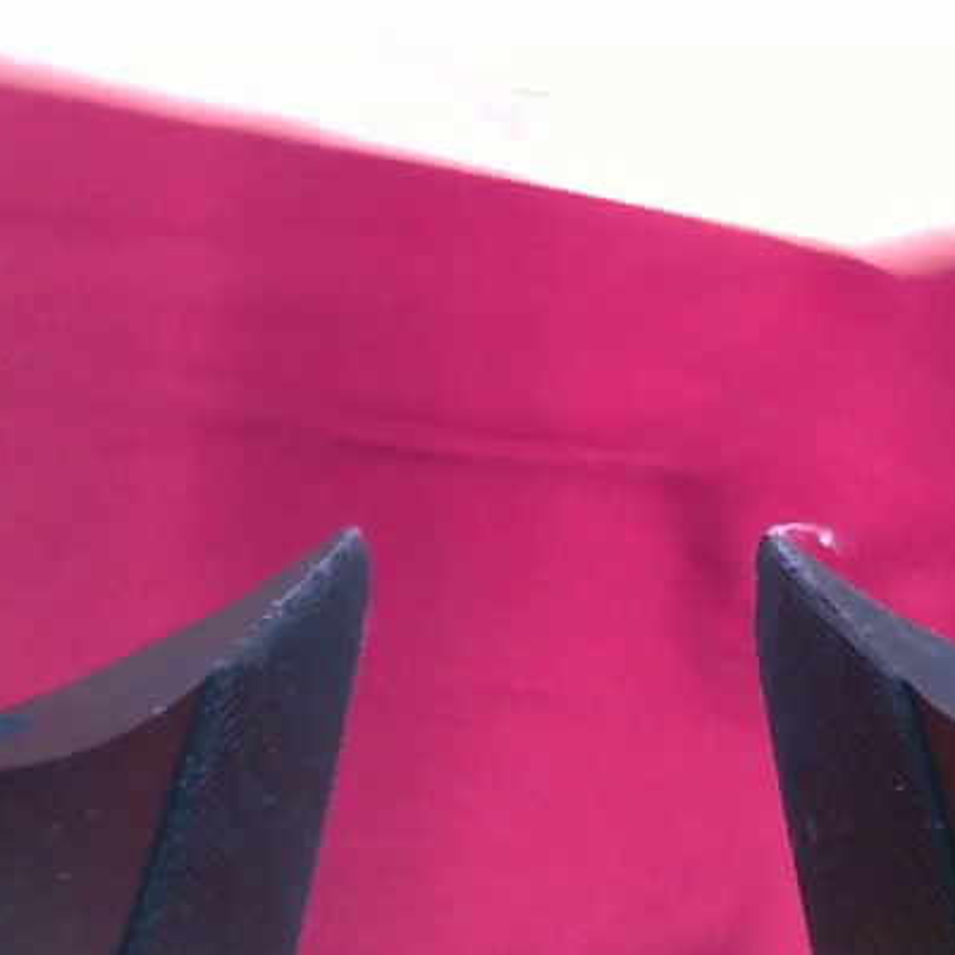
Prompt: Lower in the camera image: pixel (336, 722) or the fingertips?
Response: pixel (336, 722)

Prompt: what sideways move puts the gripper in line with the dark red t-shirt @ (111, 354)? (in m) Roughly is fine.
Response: 0.17 m left

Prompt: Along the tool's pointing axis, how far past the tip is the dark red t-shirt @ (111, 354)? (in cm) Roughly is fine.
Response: 16 cm

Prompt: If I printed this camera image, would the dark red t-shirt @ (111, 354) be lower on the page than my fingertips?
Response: no

